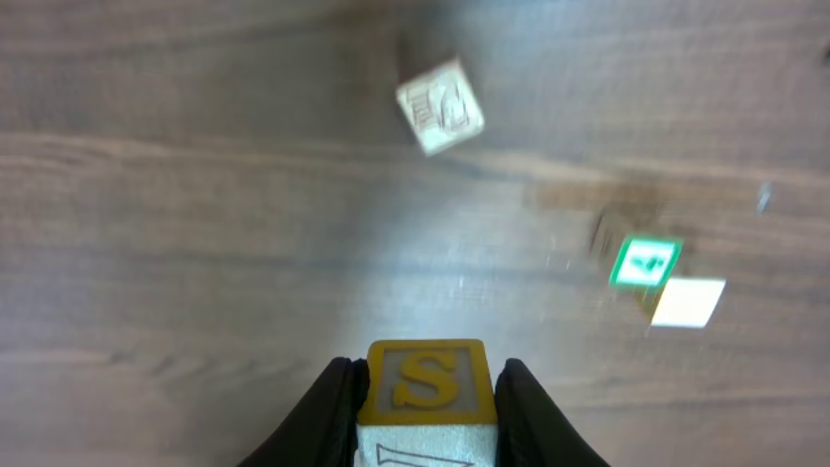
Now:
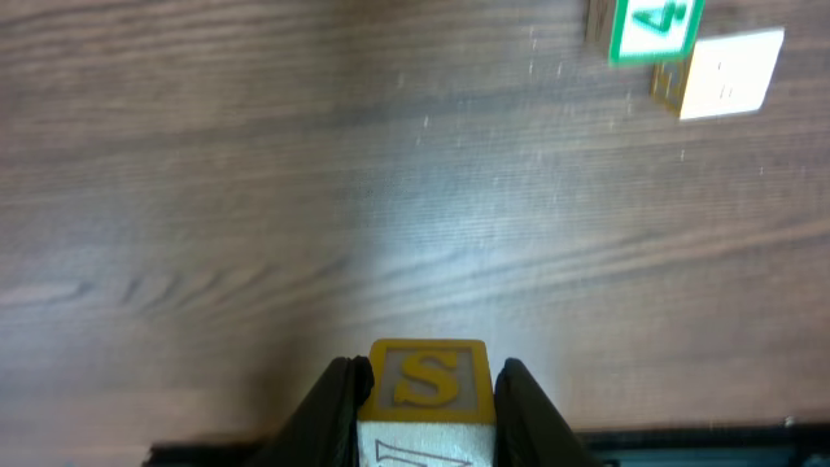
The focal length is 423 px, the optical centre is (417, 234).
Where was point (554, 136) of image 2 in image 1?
[556, 306]
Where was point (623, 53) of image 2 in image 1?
[619, 280]
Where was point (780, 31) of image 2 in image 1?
[722, 282]
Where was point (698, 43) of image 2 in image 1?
[669, 280]
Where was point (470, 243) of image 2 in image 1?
hidden
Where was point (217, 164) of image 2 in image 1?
[282, 282]
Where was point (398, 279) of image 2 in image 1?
hidden
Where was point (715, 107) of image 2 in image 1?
[675, 320]
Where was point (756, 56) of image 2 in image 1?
[704, 295]
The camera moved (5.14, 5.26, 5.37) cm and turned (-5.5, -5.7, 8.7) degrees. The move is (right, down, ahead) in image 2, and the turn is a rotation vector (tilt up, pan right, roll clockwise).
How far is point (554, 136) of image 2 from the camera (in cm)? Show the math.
Match in image 1: (556, 306)
Lens distortion: small
Without the rotation = (556, 306) rotated by (5.5, 5.7, -8.7) degrees = (609, 241)
Disparity in y = 241 - 136 = 105 px
Pixels from centre = 241 - 234 = 7 px
Depth = (focal length * move down - pixels from centre * move ahead) / disparity = (423 * 5.26 - 7 * 5.37) / 105 = (2224.98 - 37.59) / 105 = 2187.39 / 105 = 20.8 cm
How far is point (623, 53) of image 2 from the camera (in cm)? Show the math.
Match in image 1: (619, 280)
Lens distortion: small
Without the rotation = (619, 280) rotated by (5.5, 5.7, -8.7) degrees = (675, 205)
Disparity in y = 205 - 53 = 152 px
Pixels from centre = 205 - 234 = -29 px
Depth = (focal length * move down - pixels from centre * move ahead) / disparity = (423 * 5.26 - (-29) * 5.37) / 152 = (2224.98 - (-155.73)) / 152 = 2380.71 / 152 = 15.7 cm
